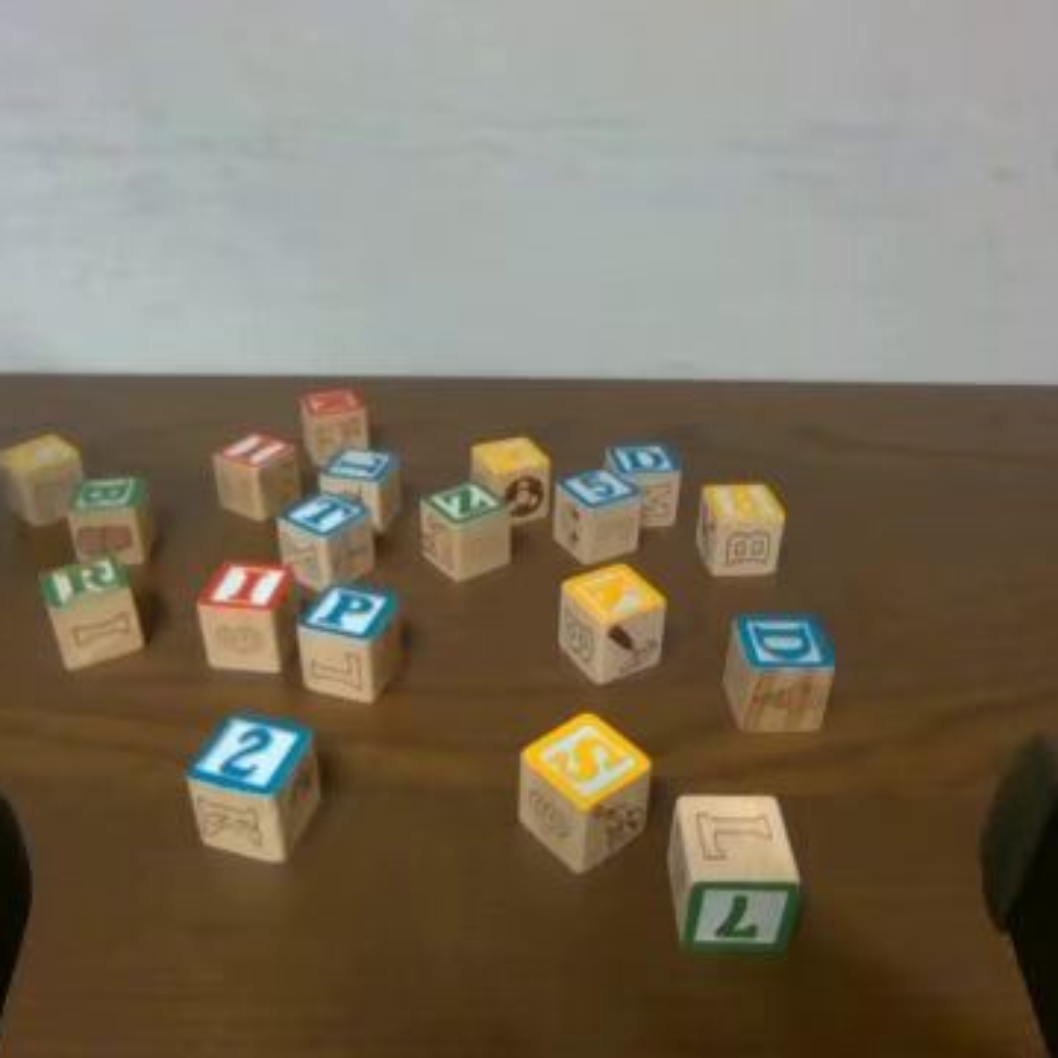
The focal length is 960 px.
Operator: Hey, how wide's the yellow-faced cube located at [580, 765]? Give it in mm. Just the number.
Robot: 40
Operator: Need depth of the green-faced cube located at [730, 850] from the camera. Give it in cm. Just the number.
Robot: 25.9
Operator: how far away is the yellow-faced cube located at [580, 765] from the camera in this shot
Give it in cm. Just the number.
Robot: 28.2
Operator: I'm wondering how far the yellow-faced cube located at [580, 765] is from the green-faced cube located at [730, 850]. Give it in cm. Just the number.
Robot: 4.8
